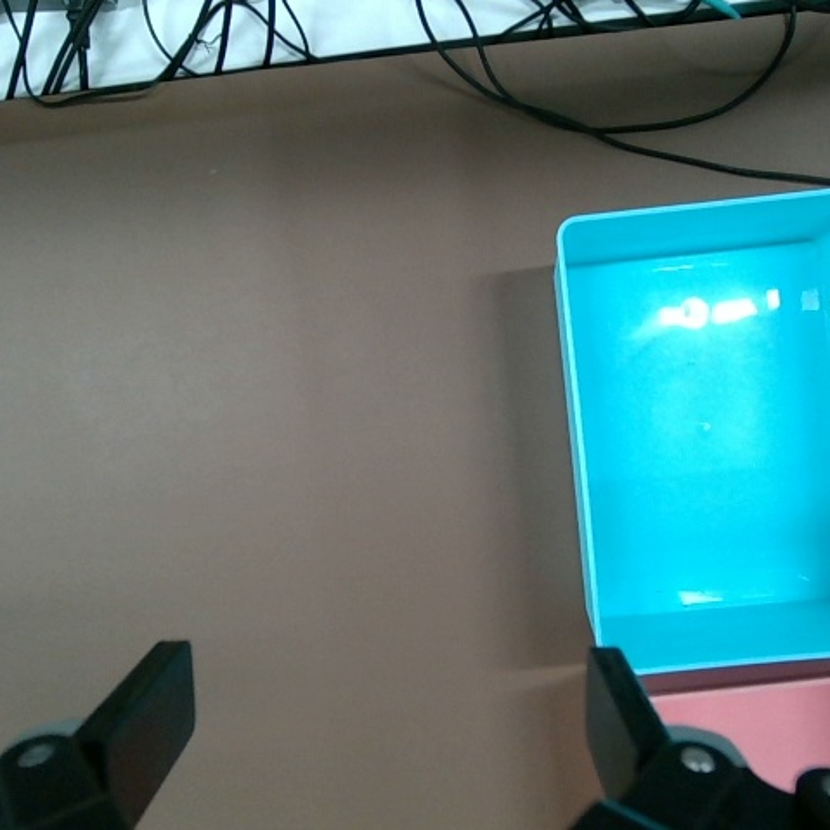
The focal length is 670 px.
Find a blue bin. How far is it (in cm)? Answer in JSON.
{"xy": [759, 513], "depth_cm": 55.6}
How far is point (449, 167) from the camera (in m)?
0.573
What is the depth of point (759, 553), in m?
0.555
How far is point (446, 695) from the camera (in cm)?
56.6
